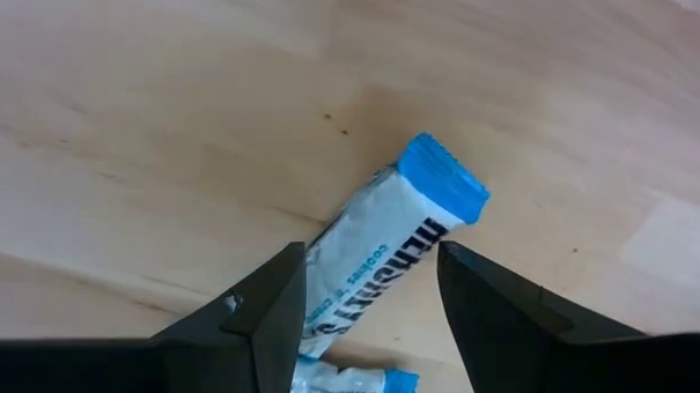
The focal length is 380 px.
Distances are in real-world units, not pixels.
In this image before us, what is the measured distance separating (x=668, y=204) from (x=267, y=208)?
0.414 feet

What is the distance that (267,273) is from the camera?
8.3 centimetres

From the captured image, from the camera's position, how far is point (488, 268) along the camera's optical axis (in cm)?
8.6

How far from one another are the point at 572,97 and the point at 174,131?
0.113 metres

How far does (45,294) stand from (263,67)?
0.120 m

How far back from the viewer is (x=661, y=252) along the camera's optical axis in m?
0.126

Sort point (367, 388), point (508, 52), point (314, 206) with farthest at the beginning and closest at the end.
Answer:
point (367, 388), point (314, 206), point (508, 52)

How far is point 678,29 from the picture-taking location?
3.77 inches

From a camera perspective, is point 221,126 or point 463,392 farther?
point 463,392

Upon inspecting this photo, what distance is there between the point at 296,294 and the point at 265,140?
4.7 cm

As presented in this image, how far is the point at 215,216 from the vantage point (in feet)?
0.401

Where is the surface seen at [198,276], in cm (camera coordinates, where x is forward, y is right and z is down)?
(13.3, -5.4, 2.9)

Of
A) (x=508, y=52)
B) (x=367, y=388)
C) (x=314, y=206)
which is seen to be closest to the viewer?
(x=508, y=52)

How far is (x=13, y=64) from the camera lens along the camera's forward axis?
0.334ft

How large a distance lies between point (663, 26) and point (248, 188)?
12.1cm

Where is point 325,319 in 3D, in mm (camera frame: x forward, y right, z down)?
(117, -8, 38)

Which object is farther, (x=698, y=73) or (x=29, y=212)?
(x=29, y=212)

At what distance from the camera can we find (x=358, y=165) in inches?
4.48

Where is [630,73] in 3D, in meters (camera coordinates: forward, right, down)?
(0.101, 0.075, -0.033)

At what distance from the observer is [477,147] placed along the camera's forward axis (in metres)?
0.111

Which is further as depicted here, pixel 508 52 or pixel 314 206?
pixel 314 206

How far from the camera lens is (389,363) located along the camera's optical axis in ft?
0.496
